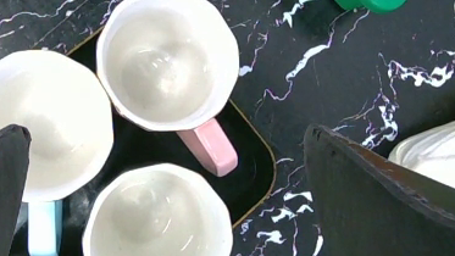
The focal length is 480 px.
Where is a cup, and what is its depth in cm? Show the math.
Pixel: (166, 51)
Endpoints: (100, 80), (234, 82)
Apparent size = sqrt((234 - 100)^2 + (82 - 80)^2) = 134 px
Actual size: about 7.7 cm
Depth = focal length * actual size / apparent size = 480 * 7.7 / 134 = 27.6 cm
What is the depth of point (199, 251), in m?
0.277
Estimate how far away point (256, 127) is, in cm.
39.8
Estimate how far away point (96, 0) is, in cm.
39.0
